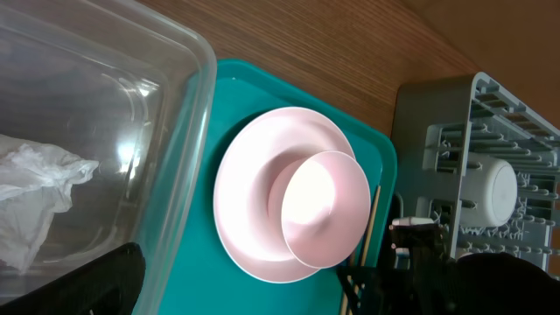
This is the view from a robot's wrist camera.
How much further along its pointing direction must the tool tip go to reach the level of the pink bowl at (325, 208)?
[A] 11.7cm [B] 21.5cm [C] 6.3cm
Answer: [B] 21.5cm
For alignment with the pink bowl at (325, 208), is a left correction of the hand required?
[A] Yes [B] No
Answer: [B] No
